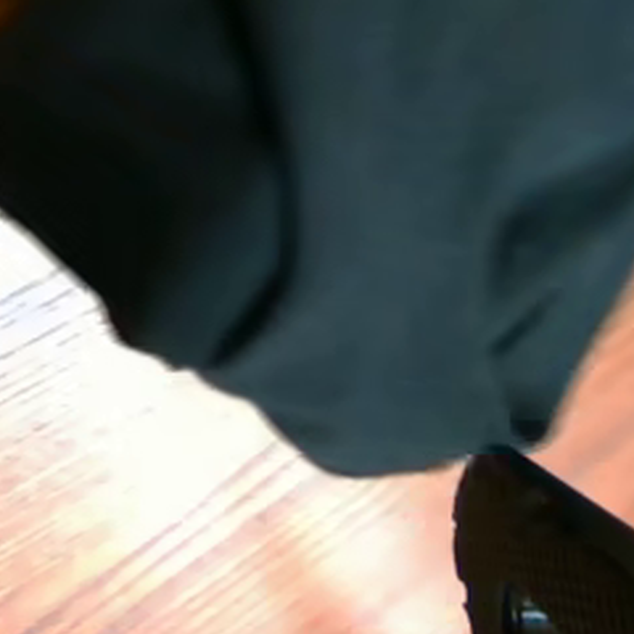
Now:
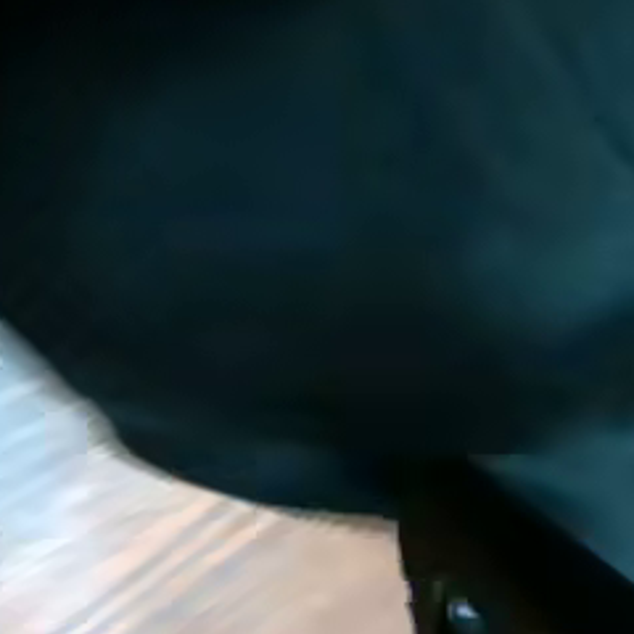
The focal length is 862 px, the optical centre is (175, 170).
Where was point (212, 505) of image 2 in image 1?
[240, 465]
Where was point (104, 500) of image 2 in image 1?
[154, 454]
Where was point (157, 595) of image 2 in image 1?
[212, 531]
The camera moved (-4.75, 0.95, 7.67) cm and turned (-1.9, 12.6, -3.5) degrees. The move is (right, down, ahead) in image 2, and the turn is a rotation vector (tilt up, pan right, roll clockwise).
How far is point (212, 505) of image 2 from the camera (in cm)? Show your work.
Same point in image 1: (240, 465)
Lens distortion: small
Without the rotation = (240, 465) rotated by (1.9, -12.6, 3.5) degrees = (32, 434)
Disparity in x = 32 − 212 = -180 px
Pixels from centre = 32 − 175 = -143 px
Depth = (focal length × move right − pixels from centre × move ahead) ÷ disparity = (862 × (-4.75) − (-143) × 7.67) ÷ (-180) = (-4094.5 − (-1096.81)) ÷ (-180) = -2997.69 ÷ (-180) = 16.7 cm
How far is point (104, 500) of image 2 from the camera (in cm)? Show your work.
Same point in image 1: (154, 454)
Lens distortion: small
Without the rotation = (154, 454) rotated by (1.9, -12.6, 3.5) degrees = (-56, 423)
Disparity in x = -56 − 104 = -160 px
Pixels from centre = -56 − 175 = -231 px
Depth = (focal length × move right − pixels from centre × move ahead) ÷ disparity = (862 × (-4.75) − (-231) × 7.67) ÷ (-160) = (-4094.5 − (-1771.77)) ÷ (-160) = -2322.73 ÷ (-160) = 14.5 cm
